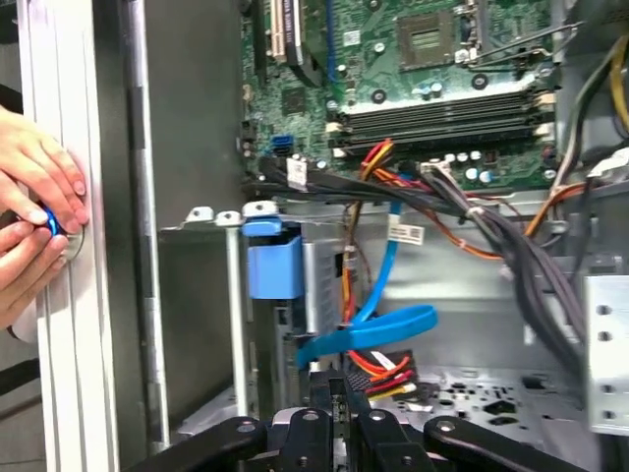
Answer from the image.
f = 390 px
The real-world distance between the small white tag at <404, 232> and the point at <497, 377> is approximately 14.3 cm.
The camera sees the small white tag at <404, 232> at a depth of 26.8 cm.
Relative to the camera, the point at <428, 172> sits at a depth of 27.1 cm.
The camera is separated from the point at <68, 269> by 43.6 cm.
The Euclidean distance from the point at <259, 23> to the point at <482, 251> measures 26.4 cm.
